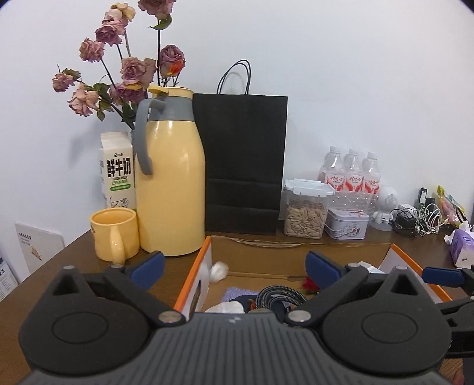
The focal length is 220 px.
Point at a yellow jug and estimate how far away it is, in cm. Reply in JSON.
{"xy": [170, 189], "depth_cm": 36.8}
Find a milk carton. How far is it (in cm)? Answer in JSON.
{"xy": [117, 168], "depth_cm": 44.2}
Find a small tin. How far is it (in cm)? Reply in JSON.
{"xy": [346, 223], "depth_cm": 49.5}
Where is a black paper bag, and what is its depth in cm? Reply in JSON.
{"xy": [244, 160], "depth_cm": 49.2}
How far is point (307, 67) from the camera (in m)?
0.52
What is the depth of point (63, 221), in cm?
67.5
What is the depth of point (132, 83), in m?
0.36
